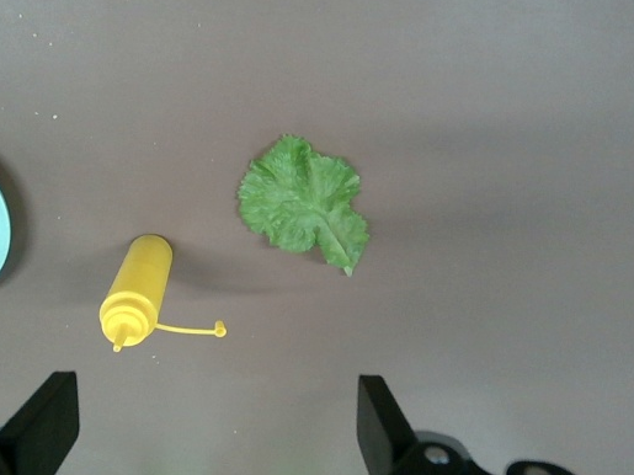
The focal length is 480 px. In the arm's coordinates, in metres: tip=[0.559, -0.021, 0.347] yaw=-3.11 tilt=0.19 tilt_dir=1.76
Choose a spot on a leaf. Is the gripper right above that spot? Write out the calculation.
Leaf: at (296, 192)
Where the gripper would land: (229, 169)
Gap right in the picture ≈ 0.068 m
Gap up in the picture ≈ -0.023 m
Picture right, in the arm's axes = (cos(yaw), sin(yaw)) = (cos(-3.11), sin(-3.11)) = (-1.000, -0.032)
Picture up, in the arm's axes = (-sin(yaw), cos(yaw)) = (0.032, -1.000)
Move = gap right × picture right + gap up × picture up = 0.068 × (-1.000, -0.032) + (-0.023) × (0.032, -1.000) = (-0.069, 0.021) m
New position = tip + move = (0.559, -0.021) + (-0.069, 0.021) = (0.490, 0.000) m
Length of the move = √((-0.069)² + 0.021²) = 0.072 m
Lined up (within 0.02 m)? 0.072 ≥ 0.02, so no
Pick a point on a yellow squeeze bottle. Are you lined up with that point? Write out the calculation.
Yellow squeeze bottle: at (132, 303)
Where the gripper would land: (229, 169)
Gap right in the picture ≈ -0.079 m
Gap up in the picture ≈ -0.077 m
Picture right, in the arm's axes = (cos(yaw), sin(yaw)) = (cos(-3.11), sin(-3.11)) = (-1.000, -0.032)
Picture up, in the arm's axes = (-sin(yaw), cos(yaw)) = (0.032, -1.000)
Move = gap right × picture right + gap up × picture up = -0.079 × (-1.000, -0.032) + (-0.077) × (0.032, -1.000) = (0.077, 0.080) m
New position = tip + move = (0.559, -0.021) + (0.077, 0.080) = (0.636, 0.059) m
Length of the move = √(0.077² + 0.080²) = 0.111 m
Lined up (within 0.02 m)? 0.111 ≥ 0.02, so no
